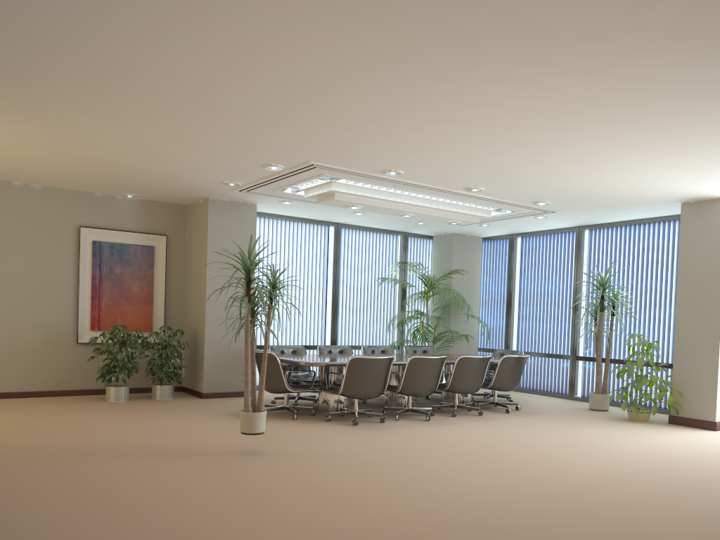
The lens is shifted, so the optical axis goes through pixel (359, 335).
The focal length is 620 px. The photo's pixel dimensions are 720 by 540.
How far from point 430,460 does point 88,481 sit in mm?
2951

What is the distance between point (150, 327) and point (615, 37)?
7949 millimetres

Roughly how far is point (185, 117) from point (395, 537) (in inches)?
159

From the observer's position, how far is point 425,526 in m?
3.95

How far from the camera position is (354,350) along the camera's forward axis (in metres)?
11.9

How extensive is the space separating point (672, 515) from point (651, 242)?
658 centimetres

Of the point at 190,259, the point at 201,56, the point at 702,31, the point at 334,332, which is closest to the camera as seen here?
the point at 702,31

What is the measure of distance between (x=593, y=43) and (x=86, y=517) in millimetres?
4305

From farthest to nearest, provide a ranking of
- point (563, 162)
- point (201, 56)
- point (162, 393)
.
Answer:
1. point (162, 393)
2. point (563, 162)
3. point (201, 56)

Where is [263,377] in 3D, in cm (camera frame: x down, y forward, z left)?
(39, 582, 91)

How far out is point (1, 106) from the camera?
17.7 ft

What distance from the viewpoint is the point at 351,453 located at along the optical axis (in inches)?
237

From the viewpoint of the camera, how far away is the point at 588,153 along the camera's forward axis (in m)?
6.22

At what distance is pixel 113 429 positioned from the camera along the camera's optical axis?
267 inches

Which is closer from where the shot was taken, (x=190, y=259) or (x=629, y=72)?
(x=629, y=72)

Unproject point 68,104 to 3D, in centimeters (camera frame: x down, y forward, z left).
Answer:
(-197, 528, 248)

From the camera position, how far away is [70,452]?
18.5ft

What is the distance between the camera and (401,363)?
326 inches

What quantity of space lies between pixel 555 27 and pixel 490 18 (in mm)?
402

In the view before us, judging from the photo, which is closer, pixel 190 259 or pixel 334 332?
pixel 190 259

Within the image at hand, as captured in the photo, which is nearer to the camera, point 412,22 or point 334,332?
point 412,22

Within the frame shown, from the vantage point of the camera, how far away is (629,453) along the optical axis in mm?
6448

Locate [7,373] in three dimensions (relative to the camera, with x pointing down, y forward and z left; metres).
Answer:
(0.52, 8.73, 4.96)
